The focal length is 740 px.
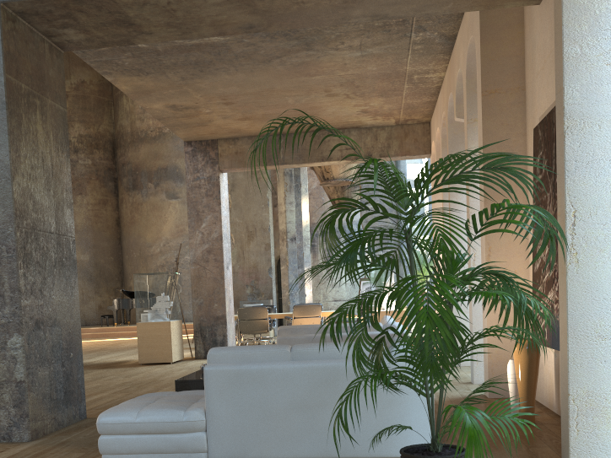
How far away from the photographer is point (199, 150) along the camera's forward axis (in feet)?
43.9

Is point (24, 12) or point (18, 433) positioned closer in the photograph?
point (18, 433)

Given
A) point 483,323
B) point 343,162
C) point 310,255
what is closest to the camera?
point 483,323

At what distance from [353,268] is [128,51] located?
615cm

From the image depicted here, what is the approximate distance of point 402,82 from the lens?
10.6m

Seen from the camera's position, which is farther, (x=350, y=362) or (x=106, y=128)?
(x=106, y=128)

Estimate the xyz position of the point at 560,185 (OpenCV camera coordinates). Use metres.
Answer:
(1.36, -0.22, 4.12)

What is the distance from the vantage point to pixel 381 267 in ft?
12.0

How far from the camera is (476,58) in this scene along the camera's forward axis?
735 centimetres

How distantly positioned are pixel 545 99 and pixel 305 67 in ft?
13.3

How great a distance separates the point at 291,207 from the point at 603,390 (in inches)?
616

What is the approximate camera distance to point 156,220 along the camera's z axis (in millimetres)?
27213

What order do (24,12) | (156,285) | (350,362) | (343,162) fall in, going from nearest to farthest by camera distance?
(350,362), (24,12), (343,162), (156,285)

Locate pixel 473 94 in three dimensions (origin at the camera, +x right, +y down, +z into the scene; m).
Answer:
(1.74, -1.37, 8.15)

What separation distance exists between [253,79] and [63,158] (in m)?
3.97

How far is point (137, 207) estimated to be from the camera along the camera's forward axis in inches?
1087

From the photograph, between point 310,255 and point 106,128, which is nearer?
point 310,255

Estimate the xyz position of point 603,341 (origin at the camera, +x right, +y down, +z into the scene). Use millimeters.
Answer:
(1573, 593, 3946)

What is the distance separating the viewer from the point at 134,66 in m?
9.20

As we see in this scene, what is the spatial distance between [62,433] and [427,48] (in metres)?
6.11

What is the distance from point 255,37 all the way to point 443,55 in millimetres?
2432

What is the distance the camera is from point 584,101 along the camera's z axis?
4070mm

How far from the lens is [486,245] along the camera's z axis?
6918 millimetres
